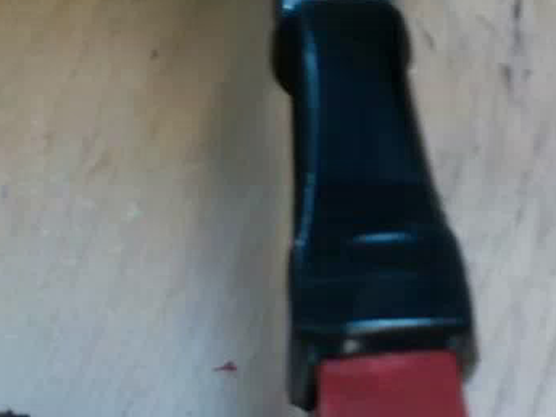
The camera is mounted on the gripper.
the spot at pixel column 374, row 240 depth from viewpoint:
150 millimeters.
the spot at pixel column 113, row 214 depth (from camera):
277 millimeters.
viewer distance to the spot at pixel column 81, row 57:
304 millimeters.
